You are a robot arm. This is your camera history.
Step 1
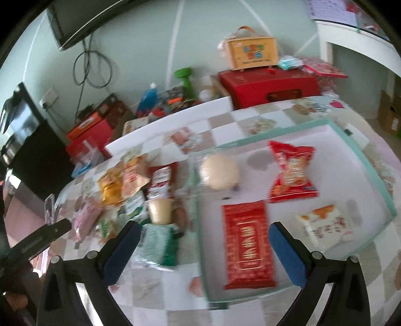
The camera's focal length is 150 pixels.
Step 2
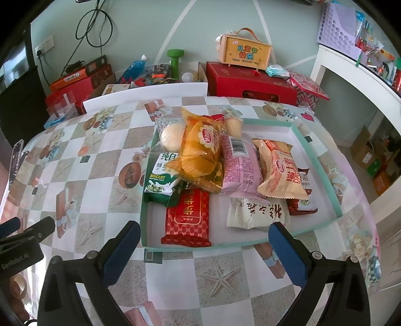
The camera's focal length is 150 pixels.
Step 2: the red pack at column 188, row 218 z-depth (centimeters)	18
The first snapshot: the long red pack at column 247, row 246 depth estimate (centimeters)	16
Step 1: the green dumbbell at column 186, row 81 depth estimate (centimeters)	53
